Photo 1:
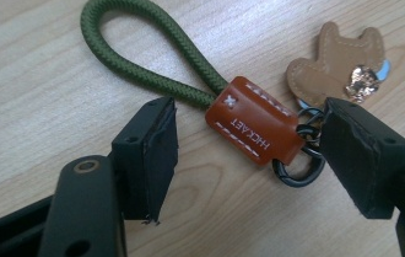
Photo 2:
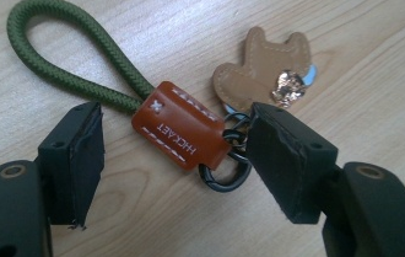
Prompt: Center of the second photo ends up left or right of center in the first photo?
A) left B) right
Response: B

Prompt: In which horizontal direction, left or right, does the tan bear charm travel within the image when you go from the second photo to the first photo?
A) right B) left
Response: A

